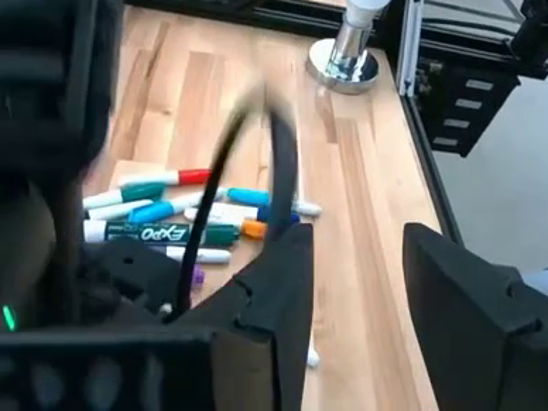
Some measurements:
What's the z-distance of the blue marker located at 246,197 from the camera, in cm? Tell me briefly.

Somewhere near 41.6 cm.

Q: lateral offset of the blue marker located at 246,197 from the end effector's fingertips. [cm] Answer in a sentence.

That's 7.6 cm to the left.

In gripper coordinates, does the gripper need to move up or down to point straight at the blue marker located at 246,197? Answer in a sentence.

It's down in the gripper's frame.

